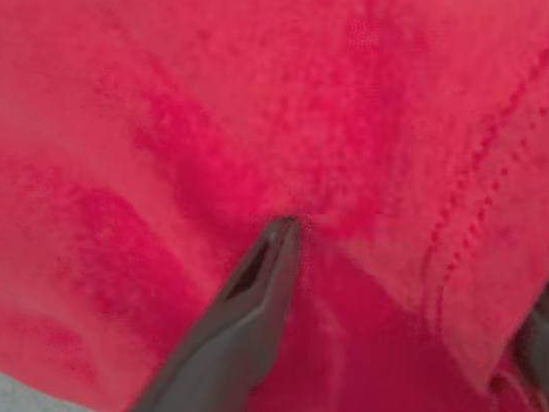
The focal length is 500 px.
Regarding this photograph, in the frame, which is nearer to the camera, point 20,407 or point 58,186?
point 58,186

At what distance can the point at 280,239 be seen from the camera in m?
0.099

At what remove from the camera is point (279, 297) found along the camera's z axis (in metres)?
0.090

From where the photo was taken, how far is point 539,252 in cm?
7.5

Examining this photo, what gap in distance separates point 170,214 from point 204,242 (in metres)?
0.012

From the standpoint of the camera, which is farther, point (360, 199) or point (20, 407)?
point (20, 407)

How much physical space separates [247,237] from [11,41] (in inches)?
3.45

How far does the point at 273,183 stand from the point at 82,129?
0.190ft

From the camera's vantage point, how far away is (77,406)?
178mm

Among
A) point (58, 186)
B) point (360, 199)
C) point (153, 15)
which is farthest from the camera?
point (58, 186)

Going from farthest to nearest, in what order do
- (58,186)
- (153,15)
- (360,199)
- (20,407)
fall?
(20,407)
(58,186)
(153,15)
(360,199)

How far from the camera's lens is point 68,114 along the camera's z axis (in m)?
0.141

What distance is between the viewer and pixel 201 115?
119 mm

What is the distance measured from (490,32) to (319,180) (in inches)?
1.73

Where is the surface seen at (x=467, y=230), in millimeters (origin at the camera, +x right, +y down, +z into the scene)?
(33, 4, 82)

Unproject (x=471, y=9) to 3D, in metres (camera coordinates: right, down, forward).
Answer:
(0.034, -0.034, 0.081)

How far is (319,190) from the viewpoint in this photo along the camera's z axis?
10.4 cm

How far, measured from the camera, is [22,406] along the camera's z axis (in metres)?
0.201

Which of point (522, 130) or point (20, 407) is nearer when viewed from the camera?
point (522, 130)

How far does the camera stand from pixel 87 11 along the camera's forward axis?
0.132m

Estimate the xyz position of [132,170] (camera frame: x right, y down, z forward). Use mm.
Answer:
(-34, -9, 131)

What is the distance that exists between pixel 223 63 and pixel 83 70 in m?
0.044

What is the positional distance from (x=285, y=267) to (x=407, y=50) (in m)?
0.046
